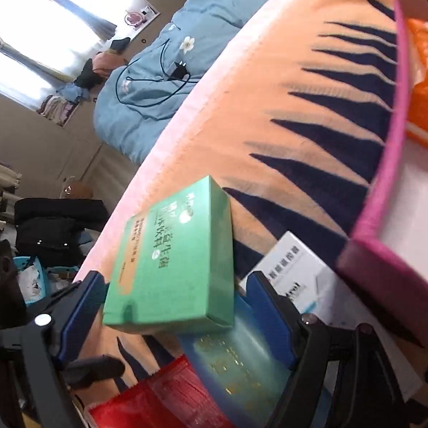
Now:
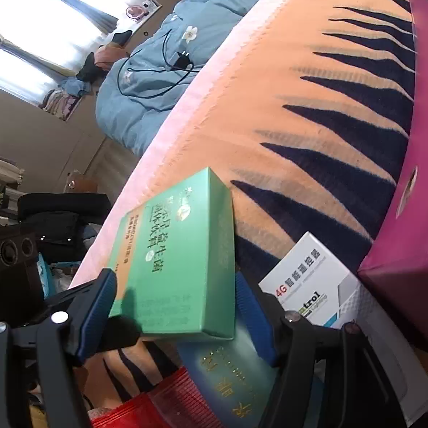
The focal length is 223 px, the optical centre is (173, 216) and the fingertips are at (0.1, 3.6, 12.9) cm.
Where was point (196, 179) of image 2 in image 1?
[198, 186]
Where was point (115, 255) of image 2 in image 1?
[122, 255]
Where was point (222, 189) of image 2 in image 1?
[221, 195]
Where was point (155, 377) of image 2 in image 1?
[152, 367]
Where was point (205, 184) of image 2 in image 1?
[206, 190]
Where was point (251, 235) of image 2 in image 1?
[240, 235]
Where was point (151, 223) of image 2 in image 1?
[156, 225]
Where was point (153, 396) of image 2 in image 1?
[152, 383]
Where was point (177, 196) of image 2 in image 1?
[180, 201]
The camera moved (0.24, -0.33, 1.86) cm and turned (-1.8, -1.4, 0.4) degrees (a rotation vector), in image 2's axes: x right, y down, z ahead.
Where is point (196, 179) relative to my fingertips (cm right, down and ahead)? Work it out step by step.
In image 1: (198, 186)
Lens distortion: small
Corrected for the turn = (198, 186) rotated by (1.8, 1.4, -0.4) degrees = (203, 179)
Shift in x = 203 - 196 = 7 px, too small to triangulate
Depth ~ 13.9 cm
Right of the camera = (x - centre x) * depth / focal length = (196 - 173) * 13.9 / 223 = 1.4 cm
Down from the camera = (y - centre y) * depth / focal length = (179 - 216) * 13.9 / 223 = -2.3 cm
From the fingertips = (right, down, depth) - fingertips = (1.4, -2.3, 13.9) - (0.1, 3.6, 12.9) = (1.3, -5.9, 1.0) cm
Between the fingers? no
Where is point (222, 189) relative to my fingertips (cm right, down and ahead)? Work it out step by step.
In image 1: (221, 195)
Lens distortion: small
Corrected for the turn = (221, 195) rotated by (1.8, 1.4, -0.4) degrees = (227, 187)
Shift in x = 227 - 222 = 5 px, too small to triangulate
Depth ~ 14.1 cm
Right of the camera = (x - centre x) * depth / focal length = (222 - 173) * 14.1 / 223 = 3.1 cm
Down from the camera = (y - centre y) * depth / focal length = (189 - 216) * 14.1 / 223 = -1.7 cm
From the fingertips = (right, down, depth) - fingertips = (3.1, -1.7, 14.1) - (0.1, 3.6, 12.9) = (3.0, -5.3, 1.2) cm
Between the fingers? no
